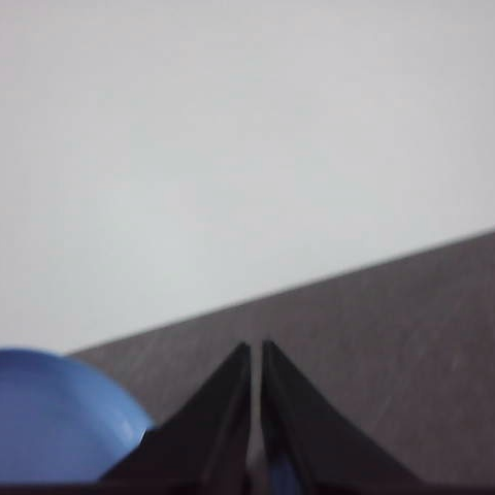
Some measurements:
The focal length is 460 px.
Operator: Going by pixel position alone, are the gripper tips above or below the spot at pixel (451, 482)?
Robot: The gripper tips appear above the spot at pixel (451, 482) in the image.
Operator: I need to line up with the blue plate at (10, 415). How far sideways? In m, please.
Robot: That's 0.17 m to the left.
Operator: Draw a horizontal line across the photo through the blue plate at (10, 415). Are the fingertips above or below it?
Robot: The fingertips appear above the blue plate at (10, 415) in the photo.
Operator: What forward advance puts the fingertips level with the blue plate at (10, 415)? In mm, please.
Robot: The blue plate at (10, 415) is 151 mm ahead.
